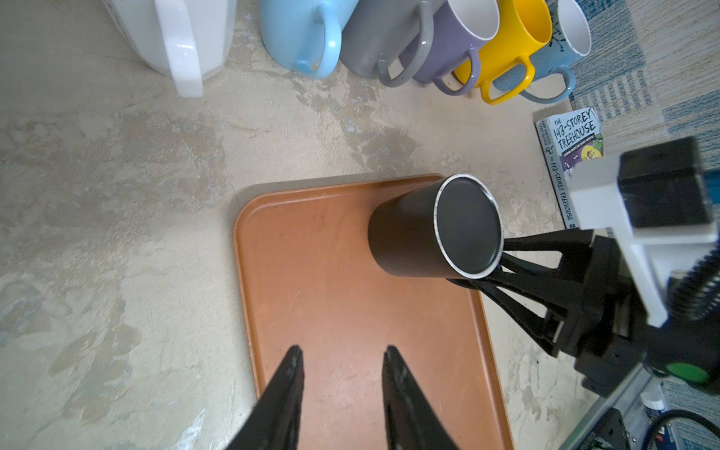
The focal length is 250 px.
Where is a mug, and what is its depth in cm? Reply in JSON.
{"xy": [405, 233], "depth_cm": 21.9}
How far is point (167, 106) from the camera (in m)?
0.214
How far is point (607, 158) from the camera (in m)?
0.142
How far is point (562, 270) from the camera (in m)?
0.210
